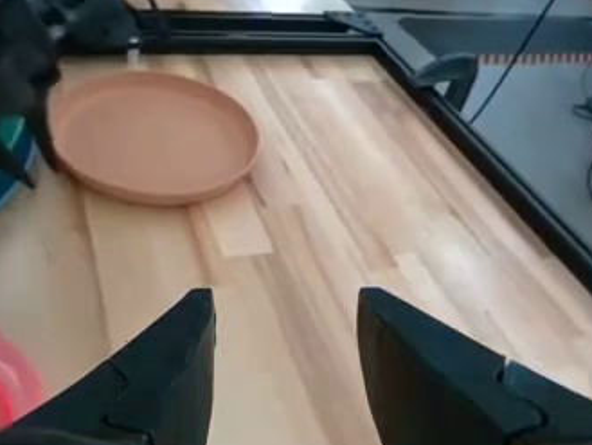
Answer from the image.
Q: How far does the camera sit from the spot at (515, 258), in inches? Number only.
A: 20.4
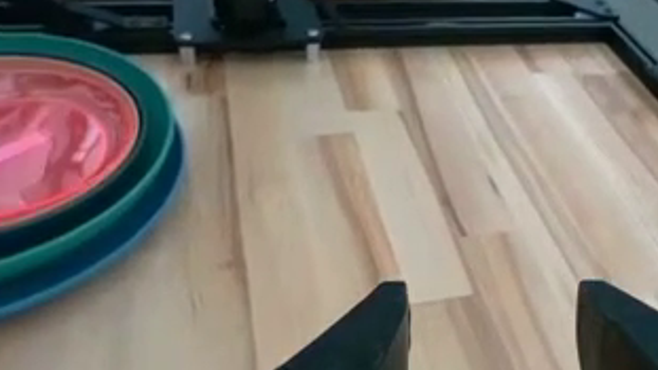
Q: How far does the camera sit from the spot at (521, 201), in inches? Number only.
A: 19.2
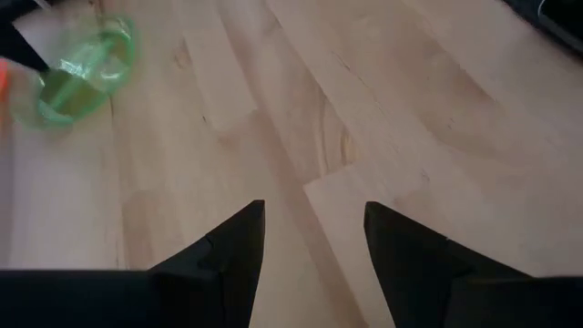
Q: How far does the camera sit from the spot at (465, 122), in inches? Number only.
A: 7.5
